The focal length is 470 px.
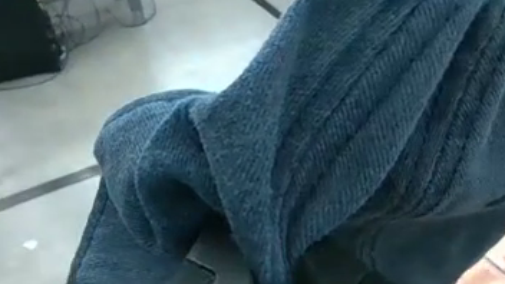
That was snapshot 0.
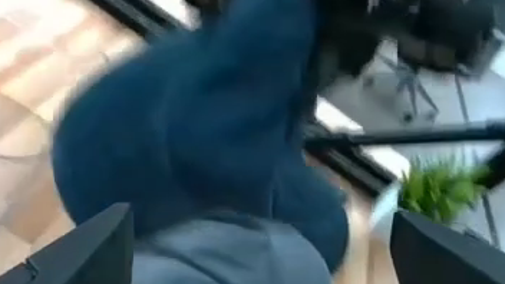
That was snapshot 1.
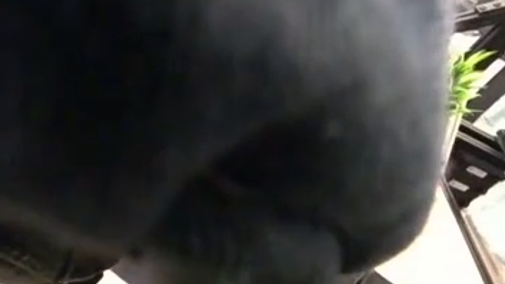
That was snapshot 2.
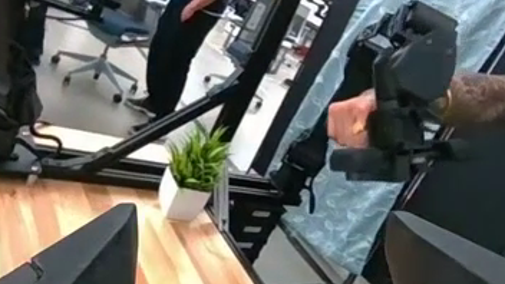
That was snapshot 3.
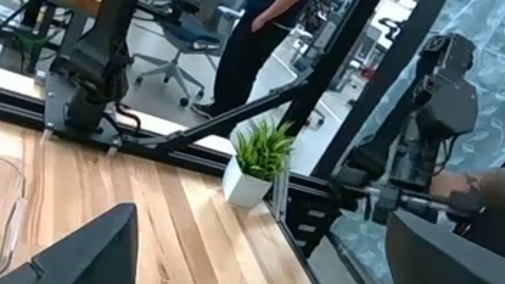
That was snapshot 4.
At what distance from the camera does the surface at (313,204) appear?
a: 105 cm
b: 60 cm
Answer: a
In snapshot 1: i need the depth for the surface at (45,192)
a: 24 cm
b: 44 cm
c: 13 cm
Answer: b
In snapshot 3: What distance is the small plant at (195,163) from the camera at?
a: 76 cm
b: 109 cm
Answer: a
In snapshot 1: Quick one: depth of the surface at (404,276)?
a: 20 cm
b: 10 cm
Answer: b
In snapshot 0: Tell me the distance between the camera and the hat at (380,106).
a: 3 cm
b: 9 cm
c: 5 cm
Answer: b
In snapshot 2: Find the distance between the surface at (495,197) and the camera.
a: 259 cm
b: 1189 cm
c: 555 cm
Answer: a
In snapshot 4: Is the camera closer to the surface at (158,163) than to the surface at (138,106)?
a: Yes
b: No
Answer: a
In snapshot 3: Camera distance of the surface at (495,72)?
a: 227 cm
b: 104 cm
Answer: a
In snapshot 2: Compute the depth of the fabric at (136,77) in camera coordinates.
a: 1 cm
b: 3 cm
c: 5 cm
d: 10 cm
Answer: c
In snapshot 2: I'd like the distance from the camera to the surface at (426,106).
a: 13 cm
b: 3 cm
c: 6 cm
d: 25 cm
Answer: c
